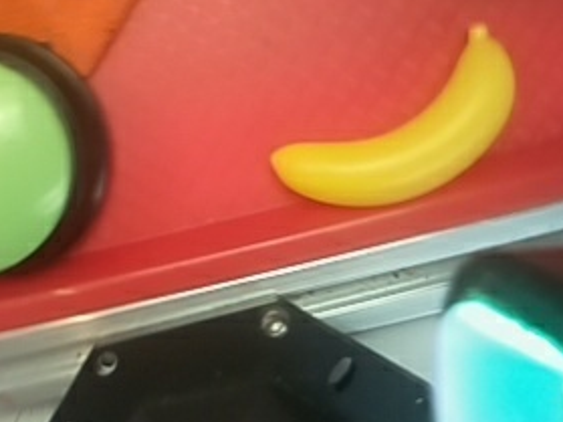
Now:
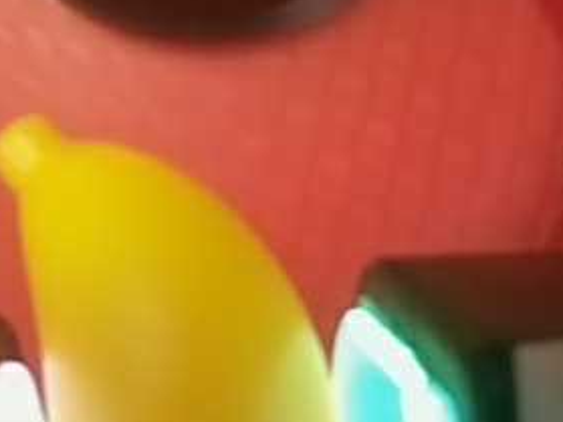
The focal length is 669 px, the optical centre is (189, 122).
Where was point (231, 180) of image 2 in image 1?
[415, 42]
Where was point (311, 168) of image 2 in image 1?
[458, 49]
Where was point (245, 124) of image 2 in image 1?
[432, 16]
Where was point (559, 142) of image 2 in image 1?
out of view
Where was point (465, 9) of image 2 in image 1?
out of view
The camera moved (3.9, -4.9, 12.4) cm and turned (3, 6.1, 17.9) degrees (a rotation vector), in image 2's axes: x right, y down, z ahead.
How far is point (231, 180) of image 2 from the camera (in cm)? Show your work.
Same point in image 1: (415, 42)
Lens distortion: small
Without the rotation = (415, 42) rotated by (-3, -6.1, -17.9) degrees = (309, 26)
Disparity in y = 26 - 180 = -154 px
Pixels from centre = 26 - 122 = -96 px
Depth = (focal length * move down - pixels from centre * move ahead) / disparity = (669 * (-4.9) - (-96) * 12.4) / (-154) = (-3278.1 - (-1190.4)) / (-154) = -2087.7 / (-154) = 13.6 cm
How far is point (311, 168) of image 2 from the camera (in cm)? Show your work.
Same point in image 1: (458, 49)
Lens distortion: small
Without the rotation = (458, 49) rotated by (-3, -6.1, -17.9) degrees = (350, 21)
Disparity in y = 21 - 168 = -147 px
Pixels from centre = 21 - 122 = -101 px
Depth = (focal length * move down - pixels from centre * move ahead) / disparity = (669 * (-4.9) - (-101) * 12.4) / (-147) = (-3278.1 - (-1252.4)) / (-147) = -2025.7 / (-147) = 13.8 cm
